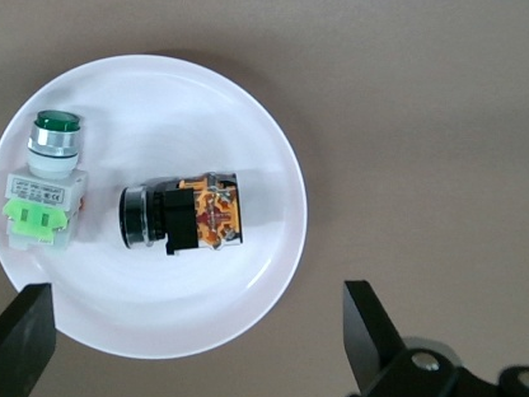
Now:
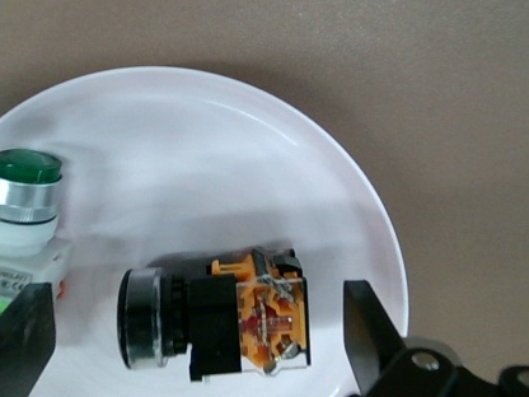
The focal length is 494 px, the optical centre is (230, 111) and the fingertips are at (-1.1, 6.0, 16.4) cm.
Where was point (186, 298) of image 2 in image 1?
[162, 202]
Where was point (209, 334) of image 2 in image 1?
[177, 223]
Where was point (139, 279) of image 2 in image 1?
[132, 193]
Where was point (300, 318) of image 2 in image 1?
[235, 213]
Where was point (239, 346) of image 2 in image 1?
[197, 231]
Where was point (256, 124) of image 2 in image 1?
[209, 91]
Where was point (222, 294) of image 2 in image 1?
[185, 199]
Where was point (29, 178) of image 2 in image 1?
[60, 128]
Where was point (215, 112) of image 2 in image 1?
[182, 84]
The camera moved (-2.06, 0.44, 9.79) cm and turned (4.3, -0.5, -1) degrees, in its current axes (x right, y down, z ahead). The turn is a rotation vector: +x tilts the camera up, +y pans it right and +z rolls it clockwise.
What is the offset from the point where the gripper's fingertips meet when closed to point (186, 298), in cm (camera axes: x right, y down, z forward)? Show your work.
Same point in image 1: (162, 202)
Lens distortion: small
Without the rotation = (162, 202) rotated by (-4.3, 0.5, 1) degrees = (163, 240)
Shift in y = 240 - 298 = -58 px
Pixels from centre = 240 - 111 = 129 px
Depth = (focal length * move down - pixels from centre * move ahead) / shift = (494 * 0.44 - 129 * 9.79) / (-58) = (217.36 - 1262.91) / (-58) = -1045.55 / (-58) = 18.0 cm
Right of the camera = (x - centre x) * depth / focal length = (186 - 230) * 18.0 / 494 = -1.6 cm
Down from the camera = (y - centre y) * depth / focal length = (298 - 111) * 18.0 / 494 = 6.8 cm
From the fingertips = (right, down, depth) - fingertips = (-1.6, 6.8, 18.0) - (-1.1, 6.0, 16.4) = (-0.5, 0.8, 1.6) cm
Between the fingers? maybe
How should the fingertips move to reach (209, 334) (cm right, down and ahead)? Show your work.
Same point in image 1: (177, 223)
Lens distortion: small
Without the rotation = (177, 223) rotated by (-4.3, 0.5, 1) degrees = (178, 262)
Shift in y = 262 - 334 = -72 px
Pixels from centre = 262 - 111 = 151 px
Depth = (focal length * move down - pixels from centre * move ahead) / shift = (494 * 0.44 - 151 * 9.79) / (-72) = (217.36 - 1478.29) / (-72) = -1260.93 / (-72) = 17.5 cm
Right of the camera = (x - centre x) * depth / focal length = (209 - 230) * 17.5 / 494 = -0.7 cm
Down from the camera = (y - centre y) * depth / focal length = (334 - 111) * 17.5 / 494 = 7.9 cm
From the fingertips = (right, down, depth) - fingertips = (-0.7, 7.9, 17.5) - (-1.1, 6.0, 16.4) = (0.4, 1.9, 1.1) cm
Between the fingers? no
